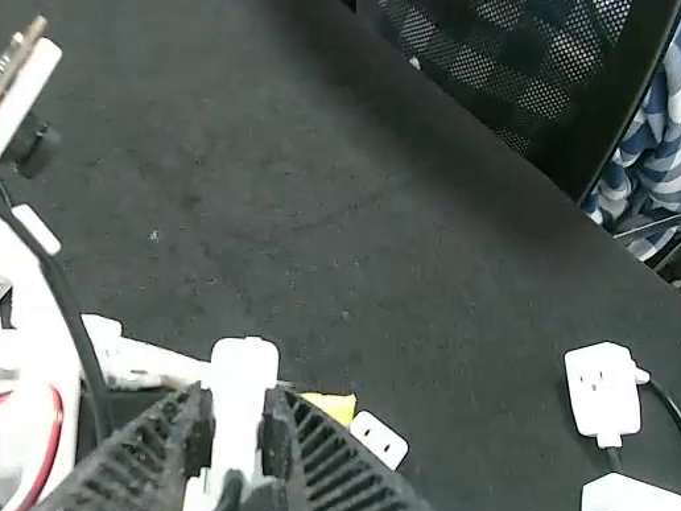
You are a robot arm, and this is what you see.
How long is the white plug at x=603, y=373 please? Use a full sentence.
The estimated length of the white plug at x=603, y=373 is 55 mm.
